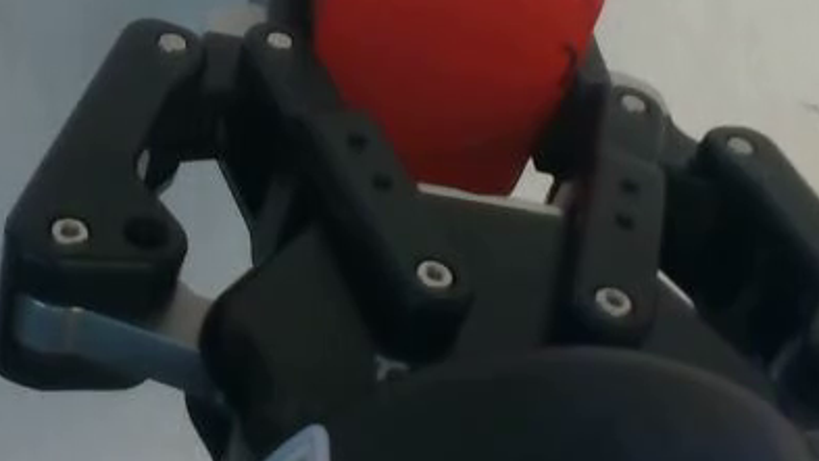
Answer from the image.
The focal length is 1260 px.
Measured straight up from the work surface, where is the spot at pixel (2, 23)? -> roughly 0.0 cm
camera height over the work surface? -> roughly 29.9 cm
